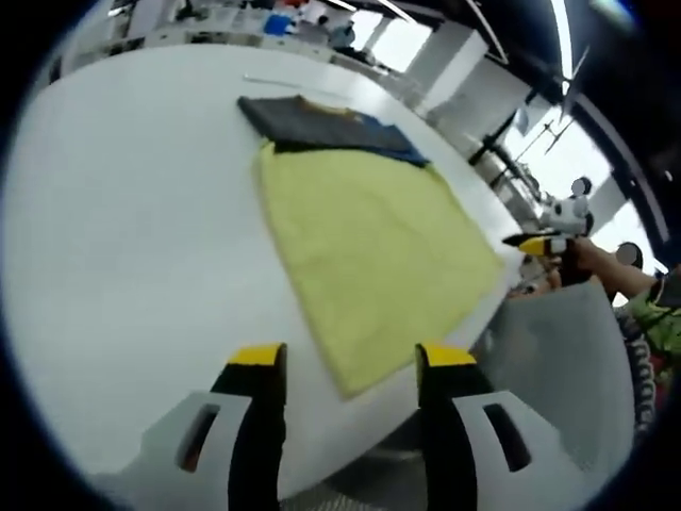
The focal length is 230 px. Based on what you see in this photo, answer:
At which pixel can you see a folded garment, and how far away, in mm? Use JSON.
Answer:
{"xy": [319, 122], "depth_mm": 301}

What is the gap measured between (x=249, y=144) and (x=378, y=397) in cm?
26.8

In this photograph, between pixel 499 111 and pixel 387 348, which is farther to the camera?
pixel 499 111

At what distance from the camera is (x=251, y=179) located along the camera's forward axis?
0.614ft

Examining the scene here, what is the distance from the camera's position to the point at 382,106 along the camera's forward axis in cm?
60.4

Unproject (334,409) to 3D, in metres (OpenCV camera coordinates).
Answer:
(-0.009, 0.098, 0.114)

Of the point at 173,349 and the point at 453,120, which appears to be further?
the point at 453,120

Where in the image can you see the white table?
[128,213]

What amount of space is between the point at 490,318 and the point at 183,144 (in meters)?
0.413

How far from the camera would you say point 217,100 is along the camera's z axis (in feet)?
0.793

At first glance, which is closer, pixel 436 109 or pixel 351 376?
pixel 351 376

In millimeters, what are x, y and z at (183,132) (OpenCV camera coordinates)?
(-188, -133, 178)

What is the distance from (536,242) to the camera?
29.5cm

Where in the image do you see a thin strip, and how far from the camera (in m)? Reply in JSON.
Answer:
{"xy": [277, 80], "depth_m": 0.383}

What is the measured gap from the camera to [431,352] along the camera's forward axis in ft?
0.307

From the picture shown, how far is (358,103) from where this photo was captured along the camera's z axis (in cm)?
50.1

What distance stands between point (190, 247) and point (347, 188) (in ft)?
0.557

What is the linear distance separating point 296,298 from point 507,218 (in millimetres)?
691

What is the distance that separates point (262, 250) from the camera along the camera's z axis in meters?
0.154

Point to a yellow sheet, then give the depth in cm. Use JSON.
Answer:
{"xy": [362, 234], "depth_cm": 21.2}

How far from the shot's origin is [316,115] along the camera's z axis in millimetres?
315
